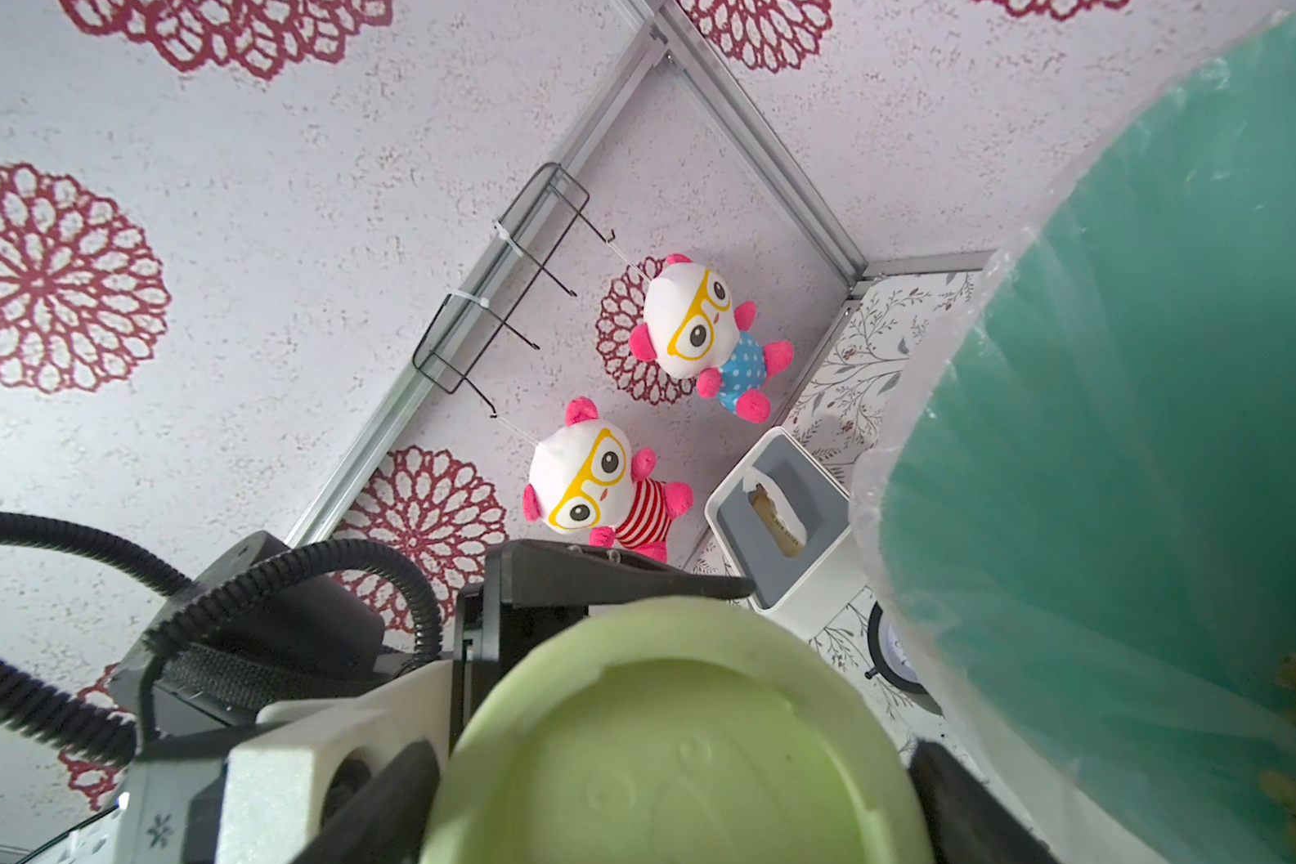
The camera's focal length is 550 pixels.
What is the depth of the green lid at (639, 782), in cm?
7.8
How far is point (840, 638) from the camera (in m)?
0.475
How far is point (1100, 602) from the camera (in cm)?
21.8
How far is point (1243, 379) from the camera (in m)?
0.203
